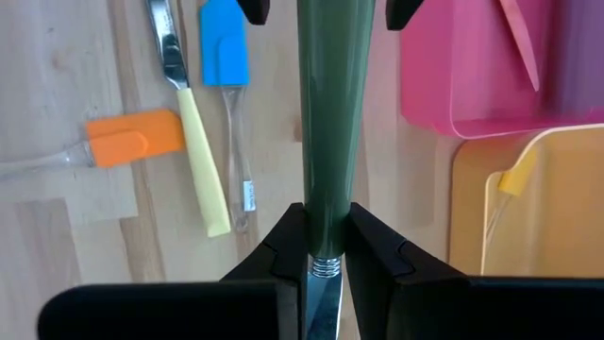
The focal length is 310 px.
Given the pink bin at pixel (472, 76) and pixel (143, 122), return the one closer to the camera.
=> pixel (143, 122)
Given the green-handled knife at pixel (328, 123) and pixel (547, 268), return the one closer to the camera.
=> the green-handled knife at pixel (328, 123)
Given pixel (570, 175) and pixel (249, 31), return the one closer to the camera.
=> pixel (249, 31)
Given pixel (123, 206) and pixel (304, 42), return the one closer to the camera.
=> pixel (304, 42)
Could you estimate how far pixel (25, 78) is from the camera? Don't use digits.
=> one hundred ninety-three millimetres
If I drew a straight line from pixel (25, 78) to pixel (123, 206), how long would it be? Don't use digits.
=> one hundred millimetres
